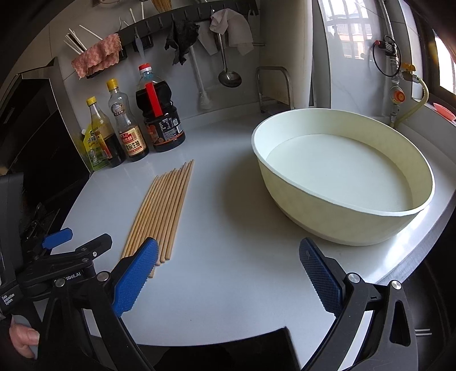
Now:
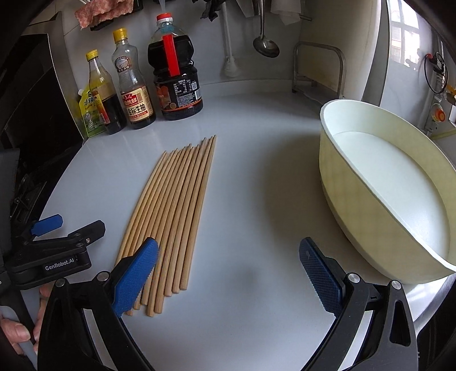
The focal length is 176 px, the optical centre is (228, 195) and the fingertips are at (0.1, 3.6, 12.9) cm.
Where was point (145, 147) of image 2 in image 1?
[142, 176]
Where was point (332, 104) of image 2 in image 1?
[271, 119]
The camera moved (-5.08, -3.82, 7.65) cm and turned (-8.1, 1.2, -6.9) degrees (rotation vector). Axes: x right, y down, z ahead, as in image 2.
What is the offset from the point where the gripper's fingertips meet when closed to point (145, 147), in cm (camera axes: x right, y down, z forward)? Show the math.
Same point in image 1: (142, 176)
Lens distortion: too large to triangulate
Depth ≈ 29.5 cm
Right of the camera ≈ -15.7 cm
Down from the camera ≈ -8.8 cm
From the fingertips = (right, down, depth) - fingertips = (-15.7, -8.8, 29.5) - (0.1, 3.6, 12.9) = (-15.8, -12.4, 16.6) cm
Between the fingers? no
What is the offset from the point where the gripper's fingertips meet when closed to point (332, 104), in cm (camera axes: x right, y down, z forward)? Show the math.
Same point in image 1: (271, 119)
Lens distortion: too large to triangulate
Depth ≈ 18.2 cm
Right of the camera ≈ 13.8 cm
Down from the camera ≈ -12.1 cm
From the fingertips = (right, down, depth) - fingertips = (13.8, -12.1, 18.2) - (0.1, 3.6, 12.9) = (13.7, -15.7, 5.3) cm
Between the fingers? no
